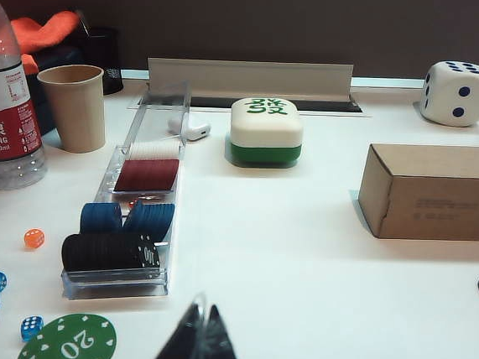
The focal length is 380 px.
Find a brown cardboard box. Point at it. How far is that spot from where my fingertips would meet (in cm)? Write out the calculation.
Where the fingertips would meet: pixel (202, 320), depth ≈ 9.5 cm
Brown cardboard box: pixel (423, 192), depth ≈ 33.1 cm
Forward = object depth - fingertip depth = 33.1 - 9.5 = 23.6 cm
Right of the fingertips ≈ 16.8 cm
Down from the fingertips ≈ -1.7 cm
Total distance = √(forward² + right² + down²) = √(23.6² + 16.8² + (-1.7)²) = 29.0 cm
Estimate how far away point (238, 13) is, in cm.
67.5
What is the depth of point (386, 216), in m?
0.343
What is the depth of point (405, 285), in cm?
30.6
